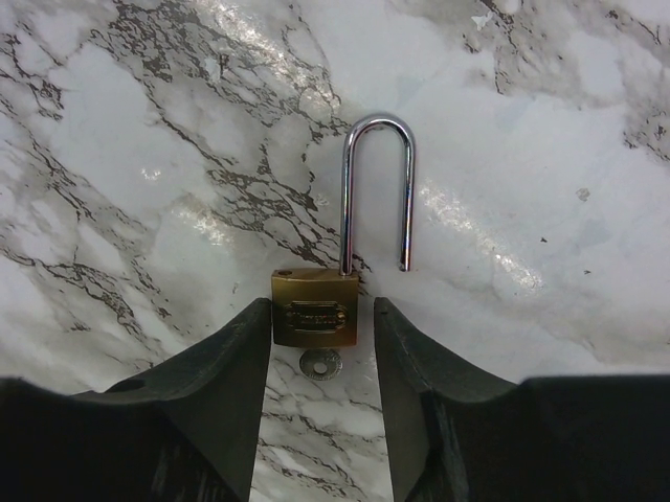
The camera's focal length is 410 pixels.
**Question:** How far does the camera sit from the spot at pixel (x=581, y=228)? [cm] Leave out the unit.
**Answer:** 14.1

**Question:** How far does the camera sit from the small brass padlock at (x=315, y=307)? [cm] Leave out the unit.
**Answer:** 14.2

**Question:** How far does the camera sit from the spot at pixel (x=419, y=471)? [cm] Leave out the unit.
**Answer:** 6.6

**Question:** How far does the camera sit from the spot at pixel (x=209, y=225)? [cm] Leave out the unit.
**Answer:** 14.7

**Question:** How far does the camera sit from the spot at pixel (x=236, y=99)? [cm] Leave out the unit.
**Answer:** 13.5

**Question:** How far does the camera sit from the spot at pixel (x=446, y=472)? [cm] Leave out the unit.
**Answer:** 5.9

